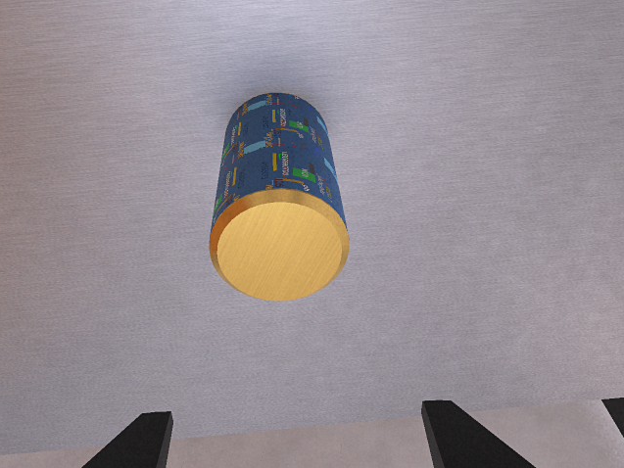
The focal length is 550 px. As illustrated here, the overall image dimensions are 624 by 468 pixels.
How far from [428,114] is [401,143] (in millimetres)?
26

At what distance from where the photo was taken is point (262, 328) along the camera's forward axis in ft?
1.48

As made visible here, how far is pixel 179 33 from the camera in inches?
12.26

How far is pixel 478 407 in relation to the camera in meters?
0.53

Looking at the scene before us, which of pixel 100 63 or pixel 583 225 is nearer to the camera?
pixel 100 63

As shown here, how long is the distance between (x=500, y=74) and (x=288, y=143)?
0.497 ft

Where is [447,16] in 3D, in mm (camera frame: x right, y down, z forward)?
(78, -126, 315)

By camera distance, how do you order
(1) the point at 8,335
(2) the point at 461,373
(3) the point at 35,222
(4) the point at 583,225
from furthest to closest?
(2) the point at 461,373 → (1) the point at 8,335 → (4) the point at 583,225 → (3) the point at 35,222

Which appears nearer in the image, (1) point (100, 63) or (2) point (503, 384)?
(1) point (100, 63)

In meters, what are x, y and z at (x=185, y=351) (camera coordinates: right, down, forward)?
(-0.107, 0.100, 0.463)

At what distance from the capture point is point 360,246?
40.9cm

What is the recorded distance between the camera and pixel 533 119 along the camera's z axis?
1.171 feet

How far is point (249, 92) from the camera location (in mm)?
334

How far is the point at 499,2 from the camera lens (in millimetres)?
312

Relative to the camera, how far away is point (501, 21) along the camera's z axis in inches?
12.54

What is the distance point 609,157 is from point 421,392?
26.5cm

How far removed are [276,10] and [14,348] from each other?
0.34 meters

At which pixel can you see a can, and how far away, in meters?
[277,202], 0.238 meters
